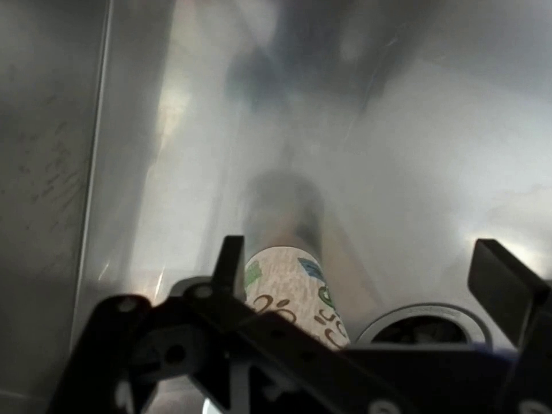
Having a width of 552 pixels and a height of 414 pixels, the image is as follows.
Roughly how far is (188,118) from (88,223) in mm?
105

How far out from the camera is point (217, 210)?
0.952 feet

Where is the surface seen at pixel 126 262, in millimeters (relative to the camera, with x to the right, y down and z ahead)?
(-109, 40, 308)

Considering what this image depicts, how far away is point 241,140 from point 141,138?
0.206 ft

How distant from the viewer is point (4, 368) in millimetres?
220

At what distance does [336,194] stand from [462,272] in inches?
4.66

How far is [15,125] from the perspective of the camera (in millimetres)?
163

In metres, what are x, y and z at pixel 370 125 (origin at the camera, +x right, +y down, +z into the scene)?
(0.059, -0.051, 0.265)

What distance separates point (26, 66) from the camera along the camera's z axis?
0.528 feet

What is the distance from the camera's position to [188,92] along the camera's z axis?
254mm

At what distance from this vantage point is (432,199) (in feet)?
0.944

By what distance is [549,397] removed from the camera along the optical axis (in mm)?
71

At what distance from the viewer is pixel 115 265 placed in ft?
1.013

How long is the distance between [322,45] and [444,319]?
234mm

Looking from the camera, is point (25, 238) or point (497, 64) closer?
point (25, 238)

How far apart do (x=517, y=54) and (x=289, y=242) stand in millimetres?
184

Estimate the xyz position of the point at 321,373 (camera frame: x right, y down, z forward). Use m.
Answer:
(0.008, 0.031, 0.078)

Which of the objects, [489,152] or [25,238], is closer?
[25,238]

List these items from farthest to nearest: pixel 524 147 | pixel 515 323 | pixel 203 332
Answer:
pixel 524 147, pixel 515 323, pixel 203 332

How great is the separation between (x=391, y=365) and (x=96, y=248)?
0.262 m

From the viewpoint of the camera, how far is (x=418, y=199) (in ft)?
0.945

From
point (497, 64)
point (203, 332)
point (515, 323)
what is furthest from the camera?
point (497, 64)

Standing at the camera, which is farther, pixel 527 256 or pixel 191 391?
pixel 191 391
